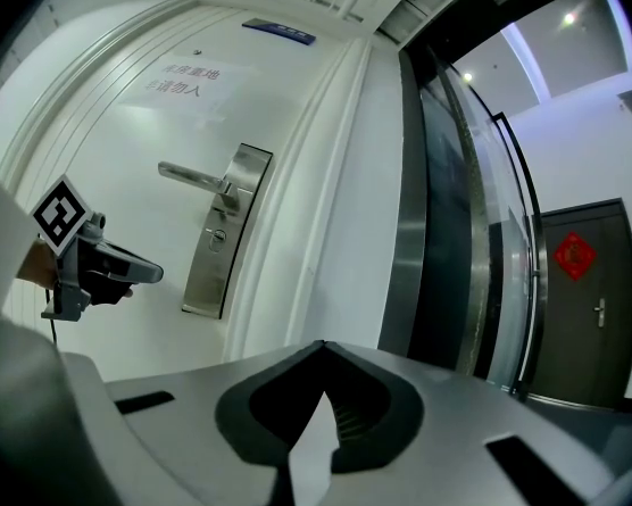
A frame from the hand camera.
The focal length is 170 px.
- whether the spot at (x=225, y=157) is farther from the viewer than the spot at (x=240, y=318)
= Yes.
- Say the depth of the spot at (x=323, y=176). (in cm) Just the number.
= 30.5
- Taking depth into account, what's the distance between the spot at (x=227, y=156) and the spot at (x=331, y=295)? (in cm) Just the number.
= 33.8
